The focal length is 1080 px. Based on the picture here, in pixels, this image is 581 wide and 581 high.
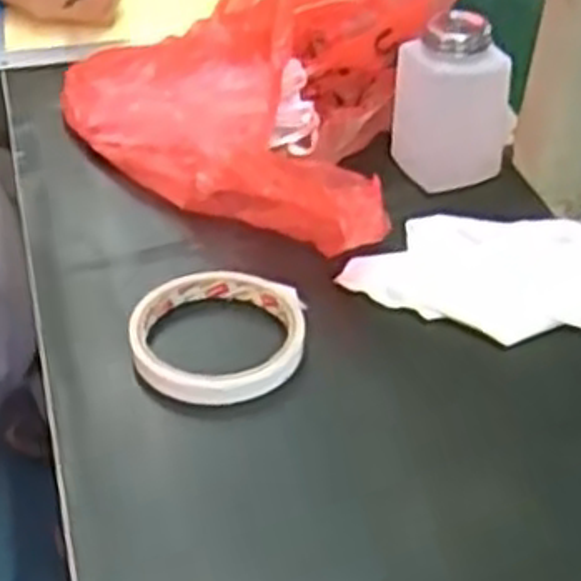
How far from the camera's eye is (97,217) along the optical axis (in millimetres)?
642

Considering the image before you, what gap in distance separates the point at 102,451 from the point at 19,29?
431 millimetres

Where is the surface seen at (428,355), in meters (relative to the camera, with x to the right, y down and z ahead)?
(0.071, 0.034, 0.559)

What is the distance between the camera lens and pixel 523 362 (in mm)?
552

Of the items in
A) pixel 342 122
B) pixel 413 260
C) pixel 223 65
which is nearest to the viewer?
pixel 413 260

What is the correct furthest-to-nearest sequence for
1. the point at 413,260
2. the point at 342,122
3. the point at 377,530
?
the point at 342,122 > the point at 413,260 > the point at 377,530

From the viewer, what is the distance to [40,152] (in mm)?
711

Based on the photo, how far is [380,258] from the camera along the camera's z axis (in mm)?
614

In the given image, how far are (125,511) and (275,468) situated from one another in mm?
84

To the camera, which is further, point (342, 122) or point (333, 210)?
point (342, 122)

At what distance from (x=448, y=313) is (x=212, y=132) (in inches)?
8.40

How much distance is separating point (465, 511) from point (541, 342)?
101 mm

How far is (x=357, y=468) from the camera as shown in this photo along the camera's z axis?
53.5 centimetres

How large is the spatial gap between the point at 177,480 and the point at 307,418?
77mm

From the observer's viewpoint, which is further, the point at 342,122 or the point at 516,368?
the point at 342,122

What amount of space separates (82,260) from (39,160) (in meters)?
0.117

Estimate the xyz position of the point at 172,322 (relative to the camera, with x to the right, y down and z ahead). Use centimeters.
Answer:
(-6.4, 1.7, 58.5)

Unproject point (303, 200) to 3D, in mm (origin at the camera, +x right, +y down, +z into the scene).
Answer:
(7, -48, 590)

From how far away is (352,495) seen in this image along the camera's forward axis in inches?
20.96

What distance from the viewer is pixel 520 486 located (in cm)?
50.9

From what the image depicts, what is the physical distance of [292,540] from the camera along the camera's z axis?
53.5cm

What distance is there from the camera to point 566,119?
63.3 centimetres
